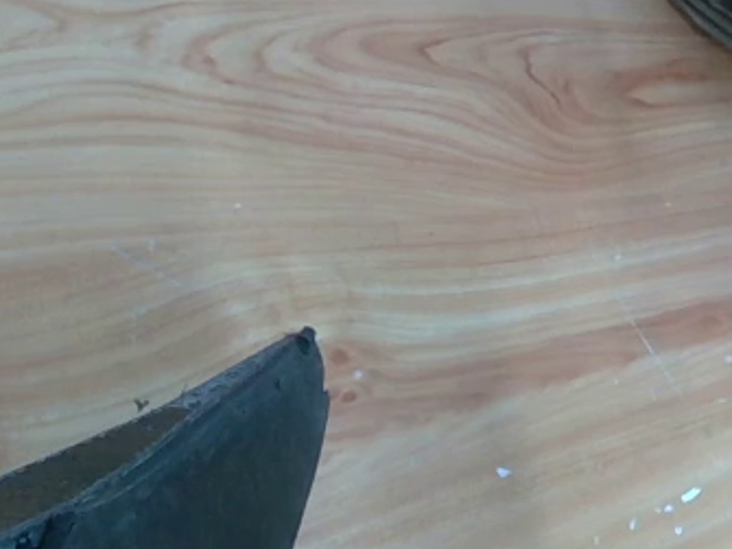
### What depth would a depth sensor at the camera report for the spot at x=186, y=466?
I'd estimate 10.4 cm.

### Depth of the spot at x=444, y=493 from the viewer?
Depth: 26.6 cm.

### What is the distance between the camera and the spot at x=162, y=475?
Around 9.9 cm.

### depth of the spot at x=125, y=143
Approximately 26.7 cm.

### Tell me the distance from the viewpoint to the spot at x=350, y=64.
30.2 cm, roughly.

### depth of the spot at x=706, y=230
About 33.7 cm from the camera.

